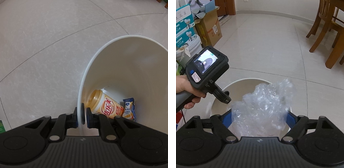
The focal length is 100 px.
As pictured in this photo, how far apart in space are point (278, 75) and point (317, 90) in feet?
1.00

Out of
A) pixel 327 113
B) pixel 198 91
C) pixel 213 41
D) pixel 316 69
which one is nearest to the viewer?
pixel 198 91

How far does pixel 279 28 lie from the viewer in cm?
110.5

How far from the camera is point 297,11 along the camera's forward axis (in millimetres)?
1281

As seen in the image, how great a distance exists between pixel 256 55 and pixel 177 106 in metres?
0.71

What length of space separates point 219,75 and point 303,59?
0.79 m

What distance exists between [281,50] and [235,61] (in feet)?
1.37

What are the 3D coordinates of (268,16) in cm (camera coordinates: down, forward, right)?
(-121.5, 141.2, 14.7)

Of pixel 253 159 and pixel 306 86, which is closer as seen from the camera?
pixel 253 159

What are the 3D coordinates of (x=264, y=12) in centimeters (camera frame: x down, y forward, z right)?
(-136.1, 144.9, 9.2)

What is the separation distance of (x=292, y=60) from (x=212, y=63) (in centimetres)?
71.4

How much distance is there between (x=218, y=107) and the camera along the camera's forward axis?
1.016ft

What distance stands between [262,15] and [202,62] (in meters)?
1.77

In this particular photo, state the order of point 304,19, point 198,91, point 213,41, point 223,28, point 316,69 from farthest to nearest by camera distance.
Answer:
point 304,19 → point 223,28 → point 213,41 → point 316,69 → point 198,91

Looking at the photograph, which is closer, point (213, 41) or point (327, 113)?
point (327, 113)

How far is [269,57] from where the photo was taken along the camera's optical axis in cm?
77.5

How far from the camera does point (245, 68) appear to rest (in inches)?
27.58

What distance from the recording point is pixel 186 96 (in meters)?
0.16

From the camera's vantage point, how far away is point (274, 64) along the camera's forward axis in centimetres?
72.2

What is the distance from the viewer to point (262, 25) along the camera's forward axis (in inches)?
45.58

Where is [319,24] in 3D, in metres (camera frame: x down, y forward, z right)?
(-1.149, 1.295, 1.129)

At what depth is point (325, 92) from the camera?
1.943 feet

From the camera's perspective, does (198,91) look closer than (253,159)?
No
